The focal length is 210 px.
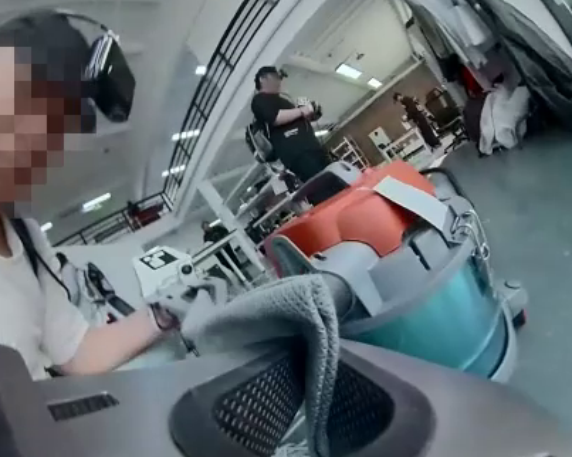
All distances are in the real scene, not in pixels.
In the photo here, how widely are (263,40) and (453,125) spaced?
353.6 centimetres

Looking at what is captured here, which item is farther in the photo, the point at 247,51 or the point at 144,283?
the point at 247,51

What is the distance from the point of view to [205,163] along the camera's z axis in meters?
4.48

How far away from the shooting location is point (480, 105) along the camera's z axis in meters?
1.02

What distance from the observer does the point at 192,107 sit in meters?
4.19

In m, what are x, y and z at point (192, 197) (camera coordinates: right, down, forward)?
(-2.468, -0.789, 5.462)

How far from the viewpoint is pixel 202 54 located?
11.532 feet

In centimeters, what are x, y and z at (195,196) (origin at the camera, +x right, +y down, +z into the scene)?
(-240.3, -82.9, 549.2)

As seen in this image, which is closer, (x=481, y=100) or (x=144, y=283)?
(x=144, y=283)

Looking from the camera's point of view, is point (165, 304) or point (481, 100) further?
point (481, 100)

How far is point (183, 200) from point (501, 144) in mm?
6441

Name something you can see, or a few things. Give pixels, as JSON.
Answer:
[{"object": "vacuum", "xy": [409, 251]}]

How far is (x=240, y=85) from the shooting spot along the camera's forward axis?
3078mm

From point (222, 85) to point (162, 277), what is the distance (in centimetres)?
431.7

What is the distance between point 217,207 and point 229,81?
279.6cm

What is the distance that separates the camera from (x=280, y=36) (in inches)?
92.82

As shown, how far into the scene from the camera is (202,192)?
5.05 m

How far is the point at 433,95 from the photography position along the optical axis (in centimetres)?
320.8
